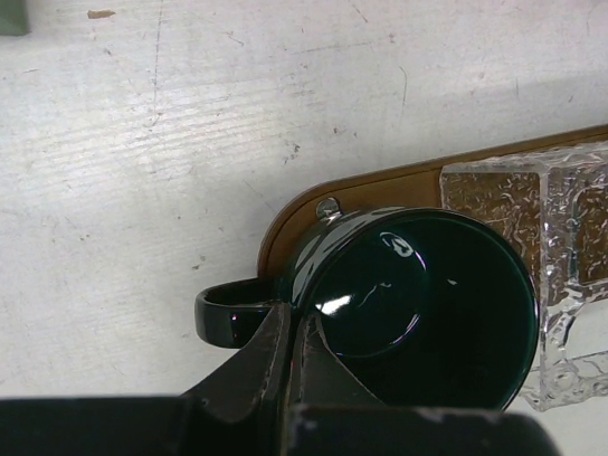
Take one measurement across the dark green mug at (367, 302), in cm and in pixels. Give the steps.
Actual size ~ 12.5 cm
Endpoints: (211, 288), (536, 318)
Apparent size = sqrt((536 - 211)**2 + (318 - 288)**2) = 326 px
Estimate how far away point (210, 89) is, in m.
0.223
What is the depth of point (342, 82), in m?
0.233
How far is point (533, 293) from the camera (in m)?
0.150
